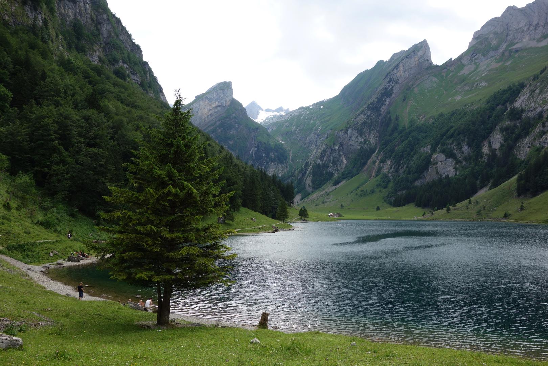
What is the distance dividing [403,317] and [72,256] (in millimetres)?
53973

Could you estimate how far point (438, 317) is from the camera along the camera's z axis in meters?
32.1

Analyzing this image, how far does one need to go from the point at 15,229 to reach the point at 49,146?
30105 mm

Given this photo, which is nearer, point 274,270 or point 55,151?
point 274,270

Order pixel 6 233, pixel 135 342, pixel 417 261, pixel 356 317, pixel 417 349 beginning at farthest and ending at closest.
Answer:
pixel 417 261 → pixel 6 233 → pixel 356 317 → pixel 417 349 → pixel 135 342

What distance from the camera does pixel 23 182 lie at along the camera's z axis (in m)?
58.5

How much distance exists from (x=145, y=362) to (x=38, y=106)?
90595 mm

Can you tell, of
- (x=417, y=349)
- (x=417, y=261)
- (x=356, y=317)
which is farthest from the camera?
(x=417, y=261)

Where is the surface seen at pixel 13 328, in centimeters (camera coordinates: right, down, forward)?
(-1477, 824, 1628)

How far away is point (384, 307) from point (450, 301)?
31.1 ft

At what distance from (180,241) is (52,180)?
61.7 m

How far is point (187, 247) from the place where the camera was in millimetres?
22516

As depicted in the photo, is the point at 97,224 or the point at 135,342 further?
the point at 97,224

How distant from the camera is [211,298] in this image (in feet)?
130

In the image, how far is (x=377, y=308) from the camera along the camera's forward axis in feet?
115

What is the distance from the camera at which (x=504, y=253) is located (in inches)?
2788

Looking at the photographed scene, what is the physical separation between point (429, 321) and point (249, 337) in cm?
2091

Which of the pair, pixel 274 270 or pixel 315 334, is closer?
pixel 315 334

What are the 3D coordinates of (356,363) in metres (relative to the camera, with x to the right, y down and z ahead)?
(4.81, 10.50, 16.73)

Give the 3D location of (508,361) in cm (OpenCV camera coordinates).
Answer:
(1525, 1154, 1867)

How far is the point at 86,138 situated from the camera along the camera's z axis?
7919 centimetres

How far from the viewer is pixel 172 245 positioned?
23922 millimetres

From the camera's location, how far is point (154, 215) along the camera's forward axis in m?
22.6
